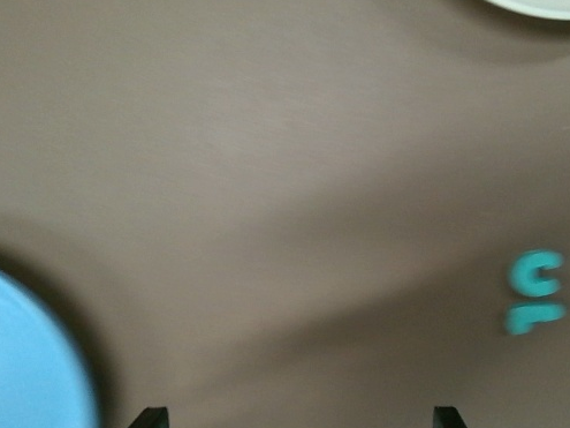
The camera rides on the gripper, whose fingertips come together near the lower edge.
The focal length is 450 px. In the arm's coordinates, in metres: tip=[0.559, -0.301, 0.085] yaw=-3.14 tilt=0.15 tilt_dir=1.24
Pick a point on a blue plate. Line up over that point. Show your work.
Blue plate: pixel (29, 414)
Where the gripper would land: (320, 317)
Error right in the picture ≈ -0.179 m
Error up in the picture ≈ -0.060 m
Picture right, in the arm's axes = (cos(yaw), sin(yaw)) = (cos(-3.14), sin(-3.14)) = (-1.000, -0.002)
Picture up, in the arm's axes = (-sin(yaw), cos(yaw)) = (0.002, -1.000)
Move = error right * picture right + error up * picture up = -0.179 * (-1.000, -0.002) + (-0.060) * (0.002, -1.000) = (0.179, 0.060) m
Goal = tip + move = (0.559, -0.301) + (0.179, 0.060) = (0.738, -0.241) m
Distance to move = sqrt(0.179^2 + 0.060^2) = 0.189 m
Lined up to begin with (within 0.02 m)? 0.189 >= 0.02, so no
